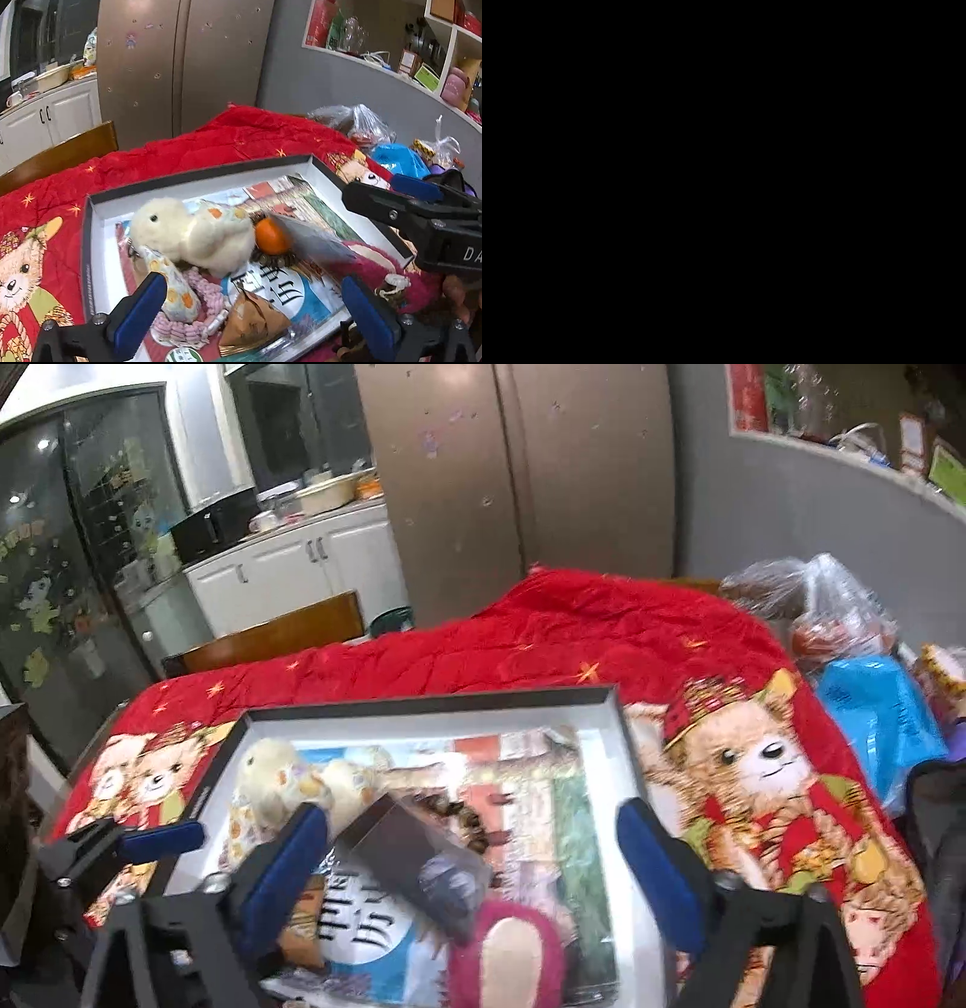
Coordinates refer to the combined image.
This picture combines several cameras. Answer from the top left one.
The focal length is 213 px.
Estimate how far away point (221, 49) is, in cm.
85.9
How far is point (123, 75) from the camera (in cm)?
71.0
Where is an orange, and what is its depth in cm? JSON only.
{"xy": [270, 238], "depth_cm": 19.4}
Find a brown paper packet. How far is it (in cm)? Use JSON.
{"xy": [254, 321], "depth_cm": 12.5}
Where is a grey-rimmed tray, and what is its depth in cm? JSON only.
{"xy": [195, 179], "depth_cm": 24.1}
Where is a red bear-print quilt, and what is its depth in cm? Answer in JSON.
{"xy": [188, 151], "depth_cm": 33.2}
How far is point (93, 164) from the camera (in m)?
0.267
